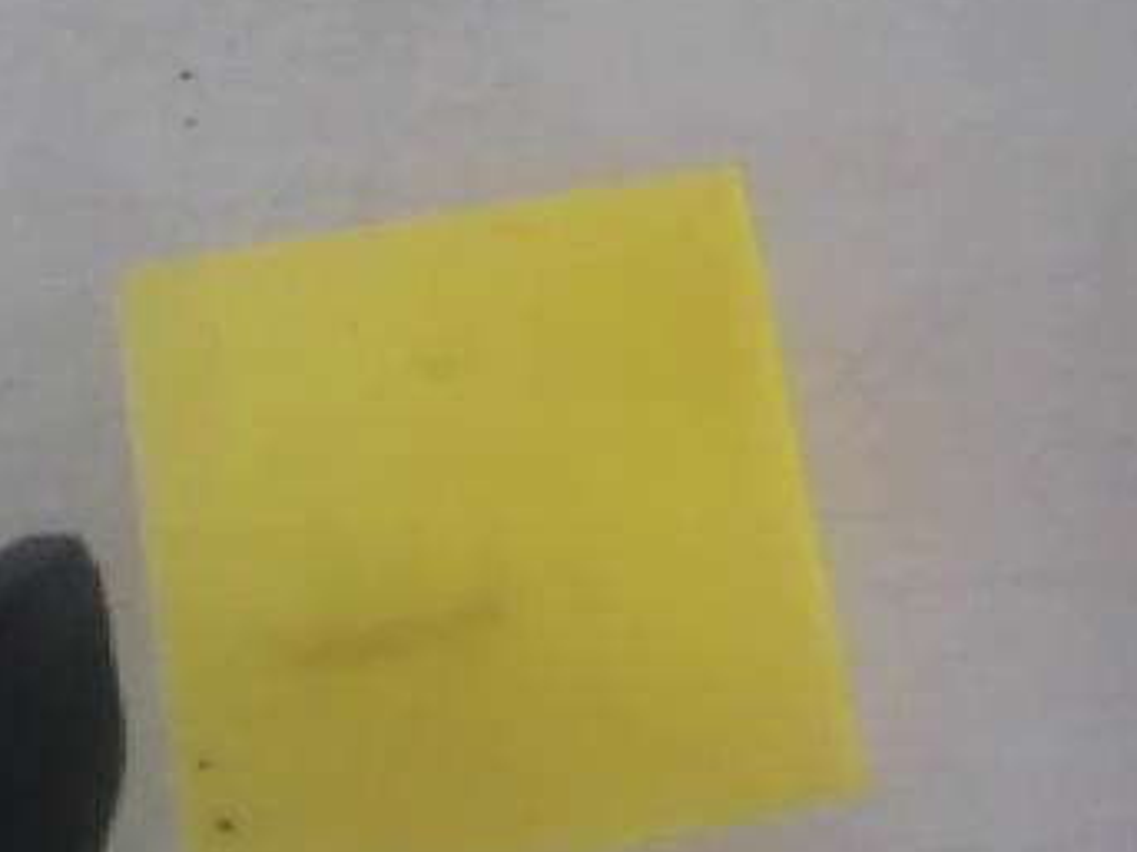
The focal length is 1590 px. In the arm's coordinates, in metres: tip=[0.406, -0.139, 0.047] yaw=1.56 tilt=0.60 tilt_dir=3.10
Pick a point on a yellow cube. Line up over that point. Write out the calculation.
Yellow cube: pixel (482, 538)
Going straight down, the gripper lands at: (634, 707)
Error right in the image ≈ -0.015 m
Error up in the image ≈ 0.015 m
Image right, in the arm's axes = (cos(yaw), sin(yaw)) = (cos(1.56), sin(1.56)) = (0.011, 1.000)
Image up, in the arm's axes = (-sin(yaw), cos(yaw)) = (-1.000, 0.011)
Move = error right × image right + error up × image up = -0.015 × (0.011, 1.000) + 0.015 × (-1.000, 0.011) = (-0.015, -0.015) m
New position = tip + move = (0.406, -0.139) + (-0.015, -0.015) = (0.391, -0.154) m
Length of the move = √((-0.015)² + (-0.015)²) = 0.021 m
Lined up to begin with (within 0.02 m)? 0.021 ≥ 0.02, so no
